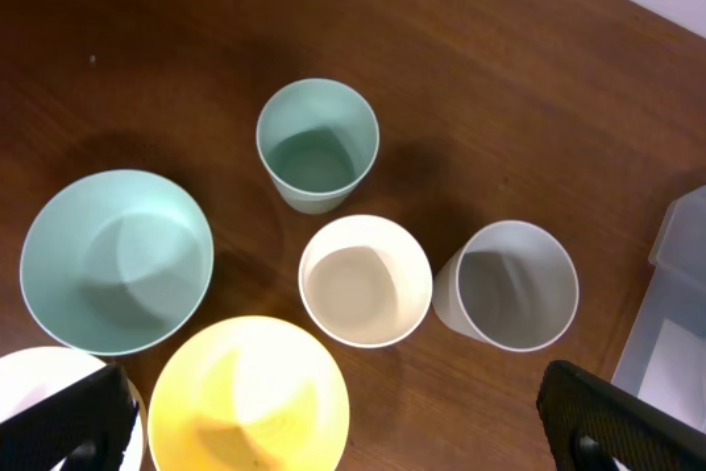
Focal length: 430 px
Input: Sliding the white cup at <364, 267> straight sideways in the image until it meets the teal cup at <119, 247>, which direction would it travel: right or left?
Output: left
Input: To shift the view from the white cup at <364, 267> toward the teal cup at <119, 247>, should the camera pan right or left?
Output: left
